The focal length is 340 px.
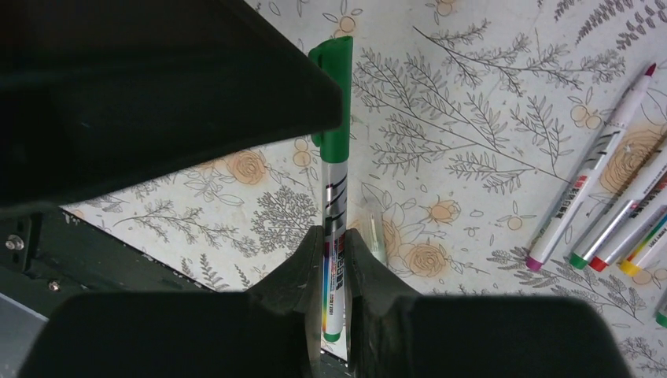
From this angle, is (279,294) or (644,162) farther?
(644,162)

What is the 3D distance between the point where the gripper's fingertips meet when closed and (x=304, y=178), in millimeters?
101

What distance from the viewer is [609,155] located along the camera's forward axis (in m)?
0.20

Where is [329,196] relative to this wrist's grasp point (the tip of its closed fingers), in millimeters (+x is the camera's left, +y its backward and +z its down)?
(2, 18, -17)

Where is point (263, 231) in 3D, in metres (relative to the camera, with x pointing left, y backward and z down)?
(0.057, -0.262, 0.030)

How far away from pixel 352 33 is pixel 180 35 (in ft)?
0.53

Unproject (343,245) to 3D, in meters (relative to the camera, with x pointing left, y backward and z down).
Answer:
(-0.002, -0.130, 0.020)

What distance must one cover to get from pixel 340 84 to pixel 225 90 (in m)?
0.04

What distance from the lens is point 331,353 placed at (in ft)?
0.93

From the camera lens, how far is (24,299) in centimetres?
32.5

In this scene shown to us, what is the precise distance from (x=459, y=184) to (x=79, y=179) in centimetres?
20.7

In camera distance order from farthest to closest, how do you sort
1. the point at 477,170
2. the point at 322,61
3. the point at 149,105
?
the point at 477,170 > the point at 322,61 > the point at 149,105

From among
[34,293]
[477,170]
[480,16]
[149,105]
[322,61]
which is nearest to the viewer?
[149,105]

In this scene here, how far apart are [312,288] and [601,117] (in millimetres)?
212

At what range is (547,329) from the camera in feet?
0.10

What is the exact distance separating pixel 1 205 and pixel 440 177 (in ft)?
0.69

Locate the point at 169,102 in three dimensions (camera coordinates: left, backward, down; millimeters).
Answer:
(37, -75, -20)

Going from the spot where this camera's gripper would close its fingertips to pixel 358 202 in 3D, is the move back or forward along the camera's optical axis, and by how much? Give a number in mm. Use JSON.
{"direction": "forward", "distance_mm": 93}

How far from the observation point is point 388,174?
9.15 inches

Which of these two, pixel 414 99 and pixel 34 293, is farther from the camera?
pixel 34 293

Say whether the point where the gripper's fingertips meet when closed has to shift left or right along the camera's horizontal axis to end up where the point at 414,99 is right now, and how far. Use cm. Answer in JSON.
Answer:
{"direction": "right", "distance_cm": 5.0}

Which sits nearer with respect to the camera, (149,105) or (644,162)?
(149,105)

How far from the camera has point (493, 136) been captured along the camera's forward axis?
0.21 m

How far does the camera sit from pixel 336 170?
125mm

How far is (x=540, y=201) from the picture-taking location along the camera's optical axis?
0.22m

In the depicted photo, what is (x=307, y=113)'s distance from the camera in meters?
0.09

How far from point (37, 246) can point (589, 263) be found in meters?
0.45
